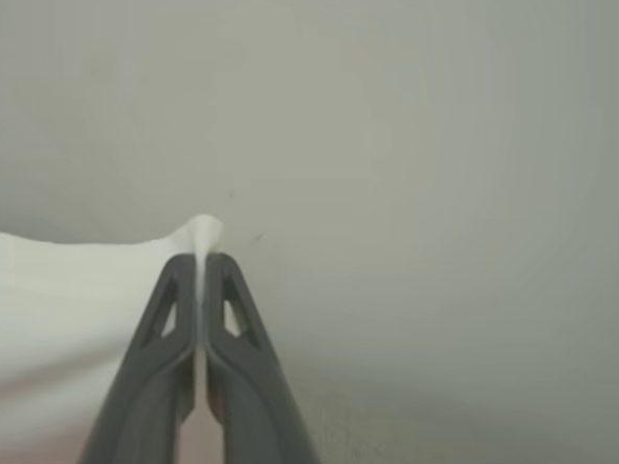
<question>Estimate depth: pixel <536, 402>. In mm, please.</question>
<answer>The camera is 481 mm from pixel <536, 402>.</answer>
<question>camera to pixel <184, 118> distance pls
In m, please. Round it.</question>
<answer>I'd estimate 0.40 m.</answer>
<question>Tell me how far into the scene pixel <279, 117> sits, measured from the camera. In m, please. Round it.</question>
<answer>About 0.39 m from the camera.</answer>
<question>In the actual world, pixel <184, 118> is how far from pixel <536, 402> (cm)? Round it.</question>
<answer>Around 38 cm.</answer>
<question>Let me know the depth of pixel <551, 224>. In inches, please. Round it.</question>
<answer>Around 16 in.</answer>
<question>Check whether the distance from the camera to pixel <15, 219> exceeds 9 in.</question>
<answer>yes</answer>
